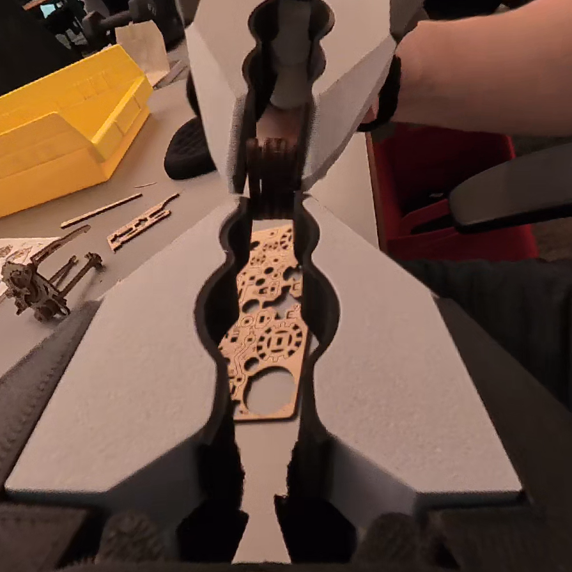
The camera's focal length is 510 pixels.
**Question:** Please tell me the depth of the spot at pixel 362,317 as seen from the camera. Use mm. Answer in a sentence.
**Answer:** The spot at pixel 362,317 lies at roughly 92 mm from the camera.

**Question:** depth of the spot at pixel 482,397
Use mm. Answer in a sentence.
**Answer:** From the lens, the spot at pixel 482,397 is about 78 mm away.

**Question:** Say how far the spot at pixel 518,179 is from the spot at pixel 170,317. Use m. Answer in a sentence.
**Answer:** As the crow flies, the spot at pixel 518,179 to the spot at pixel 170,317 is 0.485 m.

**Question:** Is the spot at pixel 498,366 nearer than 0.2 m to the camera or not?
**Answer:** Yes.

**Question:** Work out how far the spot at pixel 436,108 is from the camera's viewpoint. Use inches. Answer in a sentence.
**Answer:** Looking through the camera, the spot at pixel 436,108 is about 12.4 in away.

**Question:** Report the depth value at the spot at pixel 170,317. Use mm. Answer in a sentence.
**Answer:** The camera sees the spot at pixel 170,317 at a depth of 92 mm.

